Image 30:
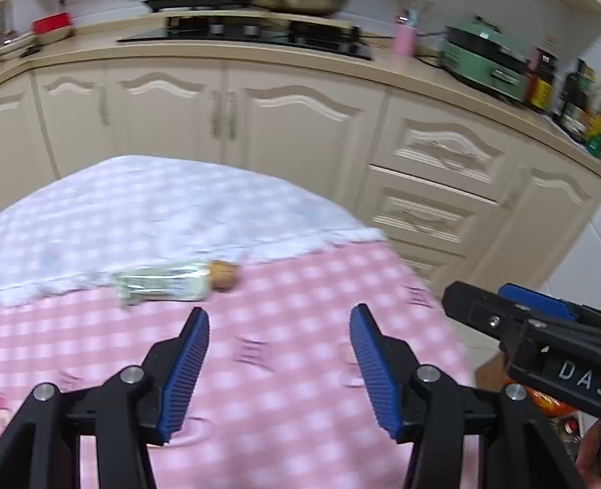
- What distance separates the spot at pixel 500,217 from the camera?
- ~32.5 inches
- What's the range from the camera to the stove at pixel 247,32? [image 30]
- ~27.6 inches
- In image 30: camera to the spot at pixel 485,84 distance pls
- ~27.1 inches
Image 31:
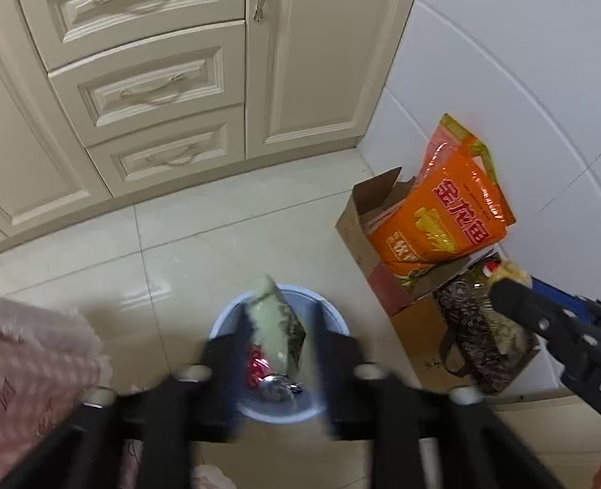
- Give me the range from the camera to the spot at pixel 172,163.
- ~30.8 inches
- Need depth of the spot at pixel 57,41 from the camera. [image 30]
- ~38.3 inches
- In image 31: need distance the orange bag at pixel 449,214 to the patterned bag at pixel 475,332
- ~10.5 inches
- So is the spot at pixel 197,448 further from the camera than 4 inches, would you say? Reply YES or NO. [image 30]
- YES
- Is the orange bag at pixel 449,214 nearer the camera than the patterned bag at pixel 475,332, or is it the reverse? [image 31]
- the patterned bag
